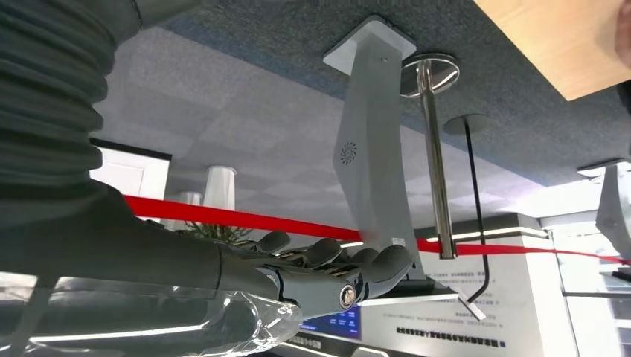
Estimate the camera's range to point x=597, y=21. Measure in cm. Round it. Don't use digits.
Thirty-two centimetres
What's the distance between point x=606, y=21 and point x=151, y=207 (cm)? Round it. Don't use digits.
Eighty-one centimetres
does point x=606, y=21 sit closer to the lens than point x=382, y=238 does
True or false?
True
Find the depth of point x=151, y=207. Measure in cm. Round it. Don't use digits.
Seventy-five centimetres
